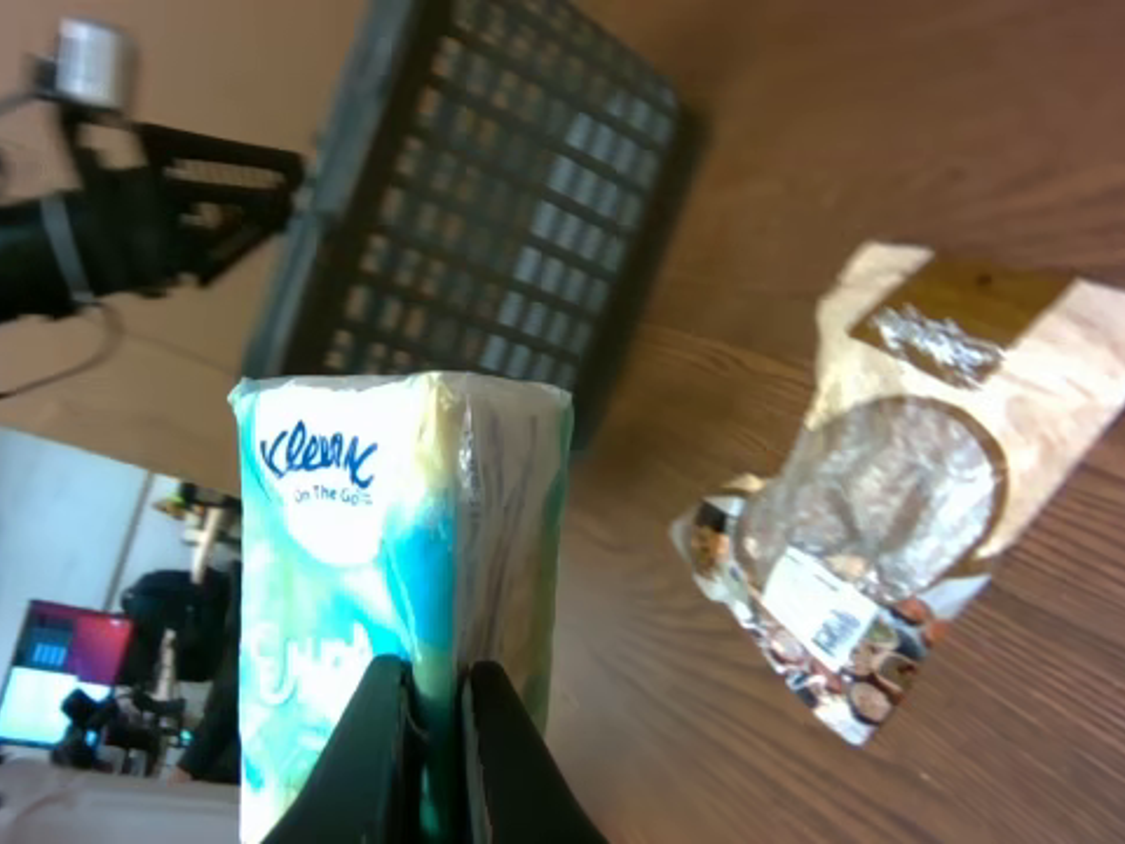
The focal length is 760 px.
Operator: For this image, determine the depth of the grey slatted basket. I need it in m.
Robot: It's roughly 0.564 metres from the lens.
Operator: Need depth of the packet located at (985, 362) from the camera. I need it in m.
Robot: Approximately 0.332 metres.
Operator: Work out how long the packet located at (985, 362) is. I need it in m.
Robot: Somewhere around 0.215 metres.
